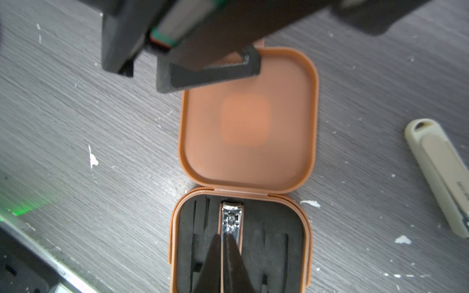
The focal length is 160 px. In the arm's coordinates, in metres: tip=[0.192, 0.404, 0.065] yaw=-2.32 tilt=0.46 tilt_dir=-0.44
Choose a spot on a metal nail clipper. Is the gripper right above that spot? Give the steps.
Metal nail clipper: at (231, 215)
Spot straight below the gripper: (236, 214)
Gap right in the picture ~ -0.004 m
Gap up in the picture ~ -0.001 m
Picture right, in the arm's axes = (cos(yaw), sin(yaw)) = (cos(-2.32), sin(-2.32)) = (-0.681, -0.732)
Picture up, in the arm's axes = (-sin(yaw), cos(yaw)) = (0.732, -0.681)
Move = gap right * picture right + gap up * picture up = -0.004 * (-0.681, -0.732) + (-0.001) * (0.732, -0.681) = (0.002, 0.004) m
Target = tip + move = (0.192, 0.404) + (0.002, 0.004) = (0.194, 0.408) m
Distance to move = sqrt(0.002**2 + 0.004**2) = 0.004 m
Lined up (within 0.02 m)? 0.004 < 0.02, so yes
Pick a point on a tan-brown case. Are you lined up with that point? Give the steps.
Tan-brown case: at (248, 157)
Spot straight below the gripper: (236, 214)
Gap right in the picture ~ 0.009 m
Gap up in the picture ~ 0.043 m
Picture right, in the arm's axes = (cos(yaw), sin(yaw)) = (cos(-2.32), sin(-2.32)) = (-0.681, -0.732)
Picture up, in the arm's axes = (-sin(yaw), cos(yaw)) = (0.732, -0.681)
Move = gap right * picture right + gap up * picture up = 0.009 * (-0.681, -0.732) + 0.043 * (0.732, -0.681) = (0.025, -0.036) m
Target = tip + move = (0.192, 0.404) + (0.025, -0.036) = (0.217, 0.368) m
Distance to move = sqrt(0.025**2 + (-0.036)**2) = 0.044 m
Lined up (within 0.02 m)? 0.044 >= 0.02, so no
